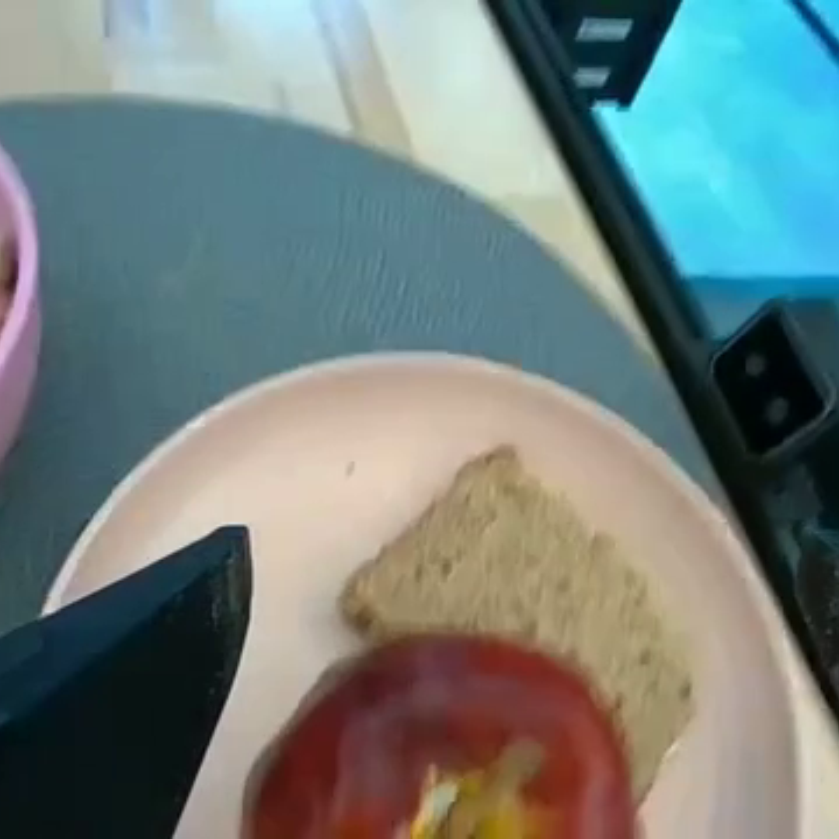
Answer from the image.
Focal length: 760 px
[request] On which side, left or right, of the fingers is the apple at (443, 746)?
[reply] Easy: left.
